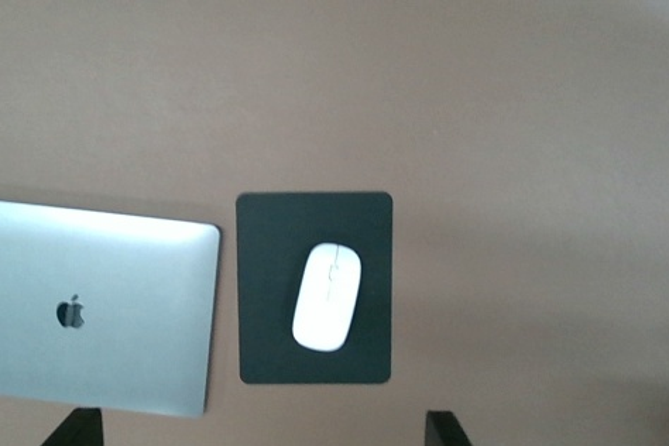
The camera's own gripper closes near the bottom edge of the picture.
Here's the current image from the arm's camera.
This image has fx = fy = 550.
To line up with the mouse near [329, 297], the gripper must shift right.
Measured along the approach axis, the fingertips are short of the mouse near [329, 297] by 391 millimeters.
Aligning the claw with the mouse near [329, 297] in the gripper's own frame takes 42 millimeters to the right and 38 millimeters down.
